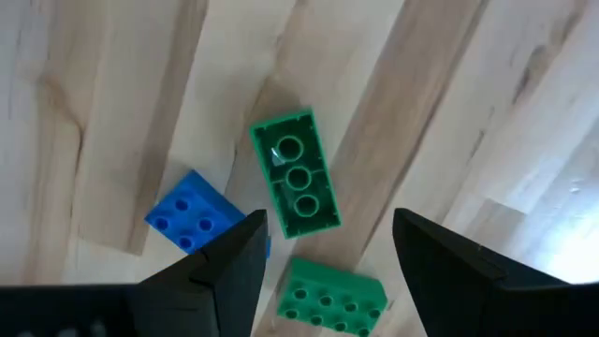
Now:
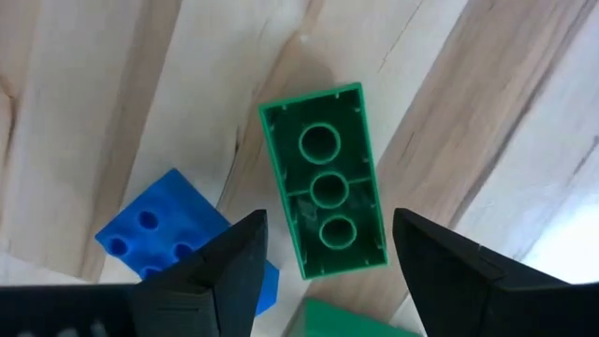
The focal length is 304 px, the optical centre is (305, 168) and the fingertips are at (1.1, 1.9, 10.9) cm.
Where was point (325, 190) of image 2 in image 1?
[296, 179]
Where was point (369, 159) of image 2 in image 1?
[321, 157]
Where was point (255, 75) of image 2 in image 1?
[245, 102]
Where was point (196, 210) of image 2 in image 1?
[210, 198]
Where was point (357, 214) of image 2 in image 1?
[318, 193]
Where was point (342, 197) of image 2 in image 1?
[307, 182]
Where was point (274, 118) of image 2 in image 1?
[260, 134]
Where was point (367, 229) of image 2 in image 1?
[325, 202]
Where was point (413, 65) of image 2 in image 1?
[351, 92]
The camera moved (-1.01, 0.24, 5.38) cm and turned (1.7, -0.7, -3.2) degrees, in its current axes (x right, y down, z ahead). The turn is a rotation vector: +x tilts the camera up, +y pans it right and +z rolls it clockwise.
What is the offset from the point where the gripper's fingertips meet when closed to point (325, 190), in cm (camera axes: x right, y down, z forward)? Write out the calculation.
Same point in image 1: (296, 179)
Lens distortion: small
With the camera's turn undone = (296, 179) rotated by (-1.7, 0.7, 3.2) degrees = (299, 188)
Disparity in x = 299 − 325 = -26 px
Pixels from centre = 299 − 305 = -6 px
Depth = (focal length × move right − pixels from centre × move ahead) ÷ disparity = (304 × (-1.01) − (-6) × 5.38) ÷ (-26) = (-307.04 − (-32.28)) ÷ (-26) = -274.76 ÷ (-26) = 10.6 cm
Right of the camera = (x − centre x) × depth ÷ focal length = (325 − 305) × 10.6 ÷ 304 = 0.7 cm
Down from the camera = (y − centre y) × depth ÷ focal length = (190 − 168) × 10.6 ÷ 304 = 0.8 cm
Offset = (right, down, depth) − fingertips = (0.7, 0.8, 10.6) − (1.1, 1.9, 10.9) = (-0.4, -1.1, -0.3) cm
Between the fingers? maybe
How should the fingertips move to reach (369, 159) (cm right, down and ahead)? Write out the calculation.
Same point in image 1: (321, 157)
Lens distortion: small
With the camera's turn undone = (321, 157) rotated by (-1.7, 0.7, 3.2) degrees = (325, 167)
Disparity in x = 325 − 369 = -44 px
Pixels from centre = 325 − 305 = 20 px
Depth = (focal length × move right − pixels from centre × move ahead) ÷ disparity = (304 × (-1.01) − 20 × 5.38) ÷ (-44) = (-307.04 − 107.6) ÷ (-44) = -414.64 ÷ (-44) = 9.4 cm
Right of the camera = (x − centre x) × depth ÷ focal length = (369 − 305) × 9.4 ÷ 304 = 2.0 cm
Down from the camera = (y − centre y) × depth ÷ focal length = (159 − 168) × 9.4 ÷ 304 = -0.3 cm
Offset = (right, down, depth) − fingertips = (2.0, -0.3, 9.4) − (1.1, 1.9, 10.9) = (0.9, -2.2, -1.5) cm
Between the fingers? no
